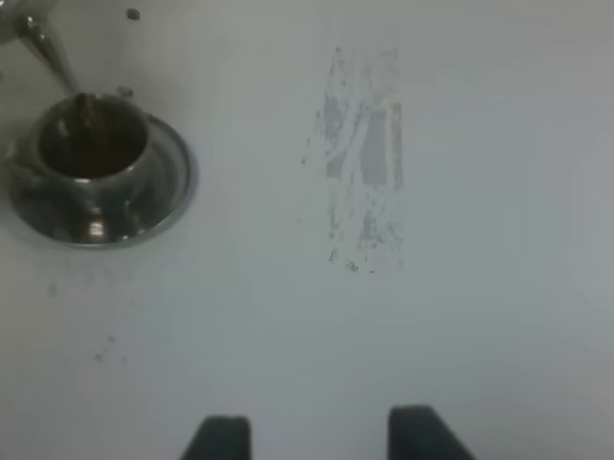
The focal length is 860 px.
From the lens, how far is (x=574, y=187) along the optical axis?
0.485 meters

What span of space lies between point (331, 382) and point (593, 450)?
0.119 m

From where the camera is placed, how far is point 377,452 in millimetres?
381

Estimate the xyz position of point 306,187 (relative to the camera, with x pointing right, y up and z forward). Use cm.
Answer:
(0.0, 2.3, 46.8)

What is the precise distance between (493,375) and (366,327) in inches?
2.48

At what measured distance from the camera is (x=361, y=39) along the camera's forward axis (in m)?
0.545

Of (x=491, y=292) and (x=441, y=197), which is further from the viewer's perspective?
(x=441, y=197)

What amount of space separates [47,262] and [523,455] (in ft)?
0.795

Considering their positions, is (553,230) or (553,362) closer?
(553,362)

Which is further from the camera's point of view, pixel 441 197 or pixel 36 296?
pixel 441 197

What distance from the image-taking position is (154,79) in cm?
50.8

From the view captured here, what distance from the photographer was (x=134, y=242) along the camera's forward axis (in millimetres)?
434

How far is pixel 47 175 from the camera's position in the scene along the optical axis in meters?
0.407

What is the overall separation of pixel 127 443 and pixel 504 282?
0.203 metres

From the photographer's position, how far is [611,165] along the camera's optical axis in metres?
0.497

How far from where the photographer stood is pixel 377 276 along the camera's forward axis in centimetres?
43.7

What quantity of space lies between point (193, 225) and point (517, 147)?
0.192 meters

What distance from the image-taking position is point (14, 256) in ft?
1.393

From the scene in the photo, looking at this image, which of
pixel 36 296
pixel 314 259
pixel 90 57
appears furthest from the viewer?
pixel 90 57

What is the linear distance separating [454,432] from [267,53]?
0.260 m

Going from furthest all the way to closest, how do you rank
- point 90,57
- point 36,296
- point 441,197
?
point 90,57 → point 441,197 → point 36,296

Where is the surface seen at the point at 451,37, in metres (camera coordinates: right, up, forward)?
(0.092, 0.122, 0.553)

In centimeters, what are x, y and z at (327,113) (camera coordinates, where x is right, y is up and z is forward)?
(1.2, 6.8, 50.4)
